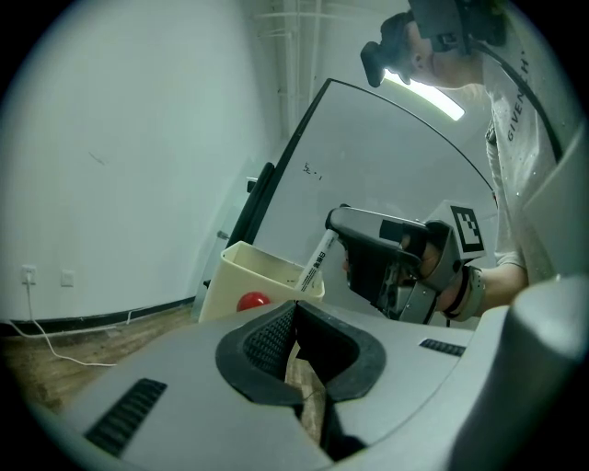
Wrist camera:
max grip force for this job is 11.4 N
delta depth the surface at (332, 289) vs the marker at pixel (315, 262) in centimeters? roughly 8.3 cm
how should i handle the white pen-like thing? grip it gently around the middle of its barrel and keep it steady so it doesn't slip.
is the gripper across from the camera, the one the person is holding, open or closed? closed on something
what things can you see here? cream bin, marker, red round object, whiteboard, wall outlets, person, handheld gripper
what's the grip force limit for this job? the grip force limit is 11.4 N.
quick q: the cream holder box at pixel (241, 260) under 10 cm from the cam? True or false? false
Next, the distance between the marker at pixel (315, 262) and the surface at (285, 349). (in centimeters) roughly 9.0 cm
